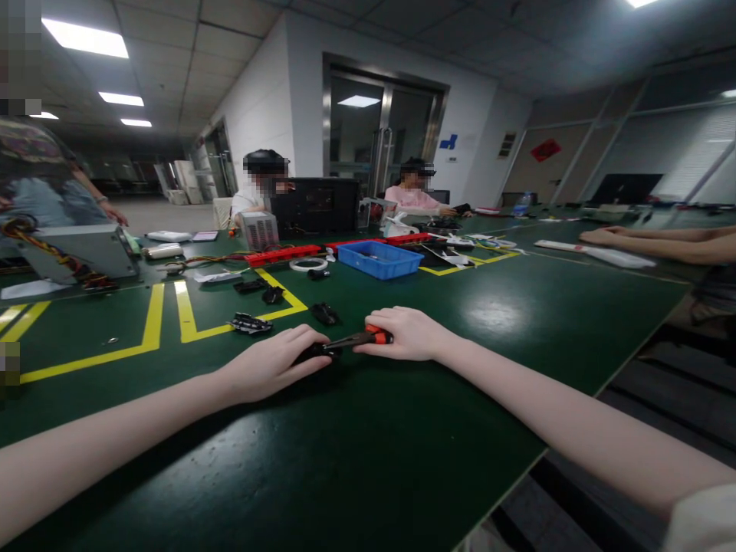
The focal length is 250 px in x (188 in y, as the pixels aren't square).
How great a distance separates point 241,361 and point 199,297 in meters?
0.288

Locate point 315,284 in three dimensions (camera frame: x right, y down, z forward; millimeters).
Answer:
(-120, 27, 542)

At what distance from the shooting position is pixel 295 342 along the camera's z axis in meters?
0.277

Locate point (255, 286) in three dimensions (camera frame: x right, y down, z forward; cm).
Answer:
(-24.4, 2.9, 50.0)

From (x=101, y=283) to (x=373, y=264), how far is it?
1.904 ft

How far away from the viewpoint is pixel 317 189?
0.890 meters

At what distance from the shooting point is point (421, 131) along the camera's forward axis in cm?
384.1

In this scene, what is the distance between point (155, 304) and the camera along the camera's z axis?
0.410 meters

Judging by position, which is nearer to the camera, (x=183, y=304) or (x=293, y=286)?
(x=183, y=304)

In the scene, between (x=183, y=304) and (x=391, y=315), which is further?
(x=183, y=304)

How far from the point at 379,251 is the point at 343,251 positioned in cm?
11.8

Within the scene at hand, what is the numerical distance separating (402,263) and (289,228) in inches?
23.85

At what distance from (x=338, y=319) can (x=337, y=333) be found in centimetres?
4.2

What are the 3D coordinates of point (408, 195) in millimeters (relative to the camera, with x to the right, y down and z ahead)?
(296, -807, 1931)

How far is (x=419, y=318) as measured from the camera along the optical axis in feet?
1.105

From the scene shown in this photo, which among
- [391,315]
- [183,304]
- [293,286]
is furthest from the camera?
[293,286]

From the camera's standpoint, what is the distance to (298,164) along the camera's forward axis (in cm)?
274.7

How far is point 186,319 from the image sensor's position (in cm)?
37.2

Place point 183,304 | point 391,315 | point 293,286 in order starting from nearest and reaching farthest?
point 391,315 < point 183,304 < point 293,286

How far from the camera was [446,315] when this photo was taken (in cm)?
135.1

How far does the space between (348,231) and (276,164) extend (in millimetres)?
563

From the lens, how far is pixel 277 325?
367 mm
